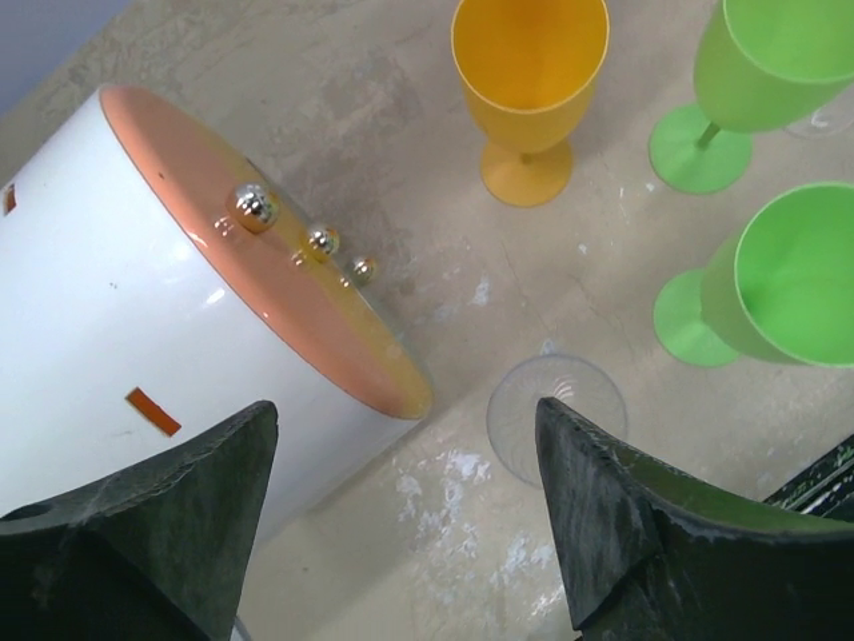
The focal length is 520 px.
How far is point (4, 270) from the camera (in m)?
0.200
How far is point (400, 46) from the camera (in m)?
0.457
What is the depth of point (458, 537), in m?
0.406
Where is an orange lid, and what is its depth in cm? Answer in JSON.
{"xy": [191, 167], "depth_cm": 22.1}
